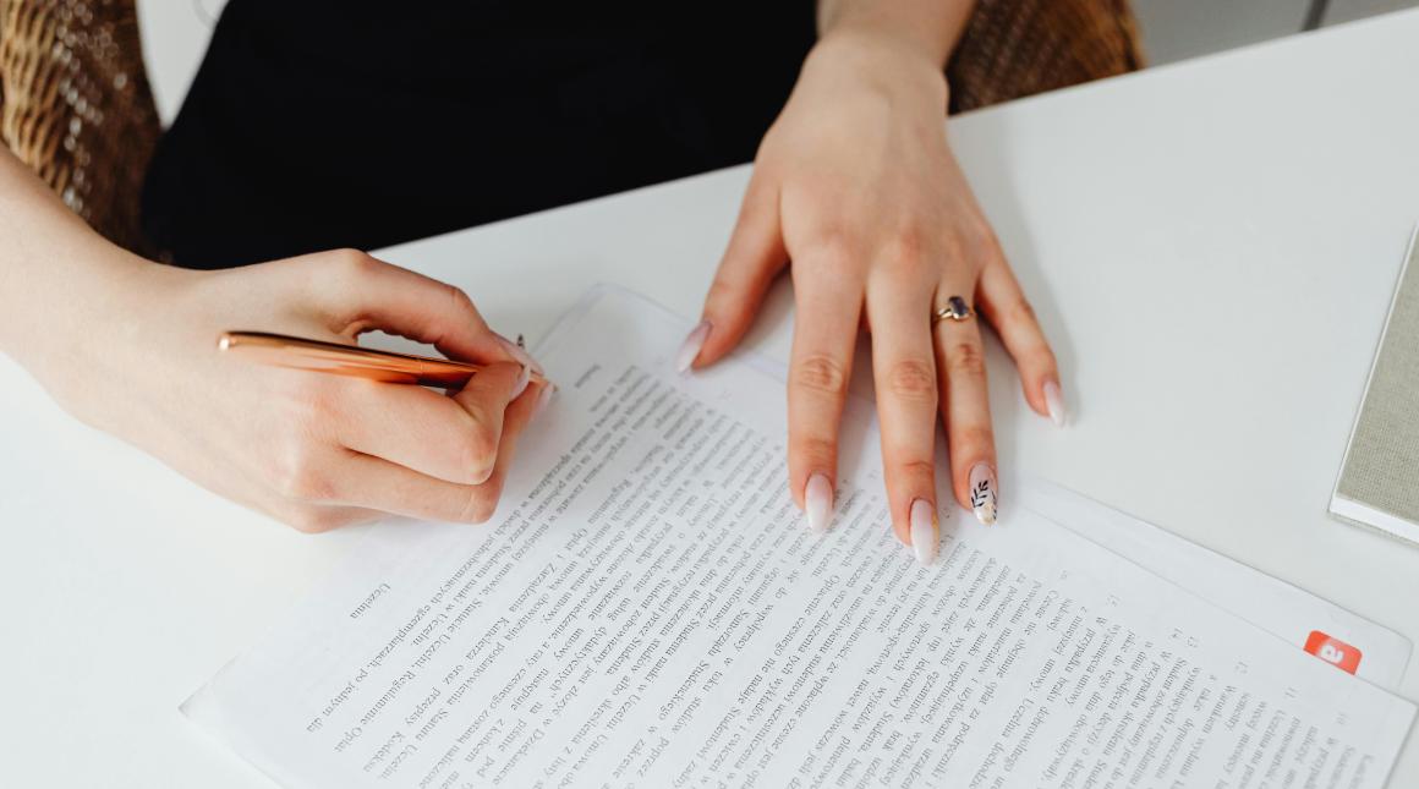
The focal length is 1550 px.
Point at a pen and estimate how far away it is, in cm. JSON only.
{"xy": [348, 361], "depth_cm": 56.0}
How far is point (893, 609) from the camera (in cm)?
59.8
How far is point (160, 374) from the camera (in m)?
0.616
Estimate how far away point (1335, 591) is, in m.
0.603
